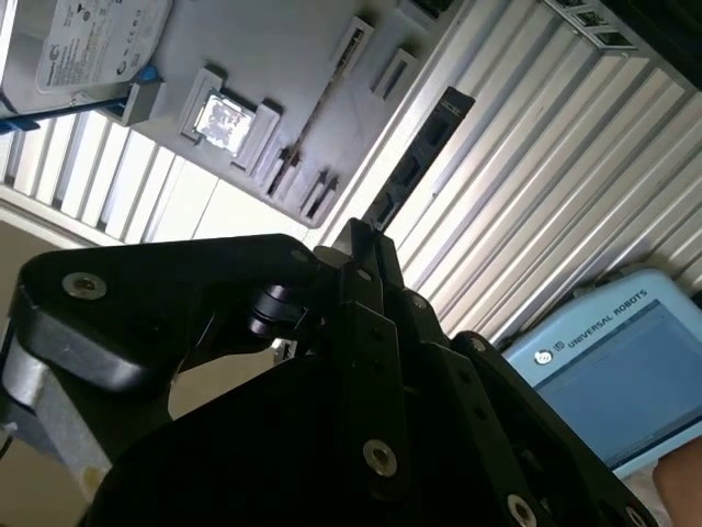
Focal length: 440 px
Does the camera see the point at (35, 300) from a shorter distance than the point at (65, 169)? Yes.
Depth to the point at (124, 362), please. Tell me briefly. The distance between the lens and the point at (124, 362) is 64 millimeters.
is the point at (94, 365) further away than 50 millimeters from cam Yes.
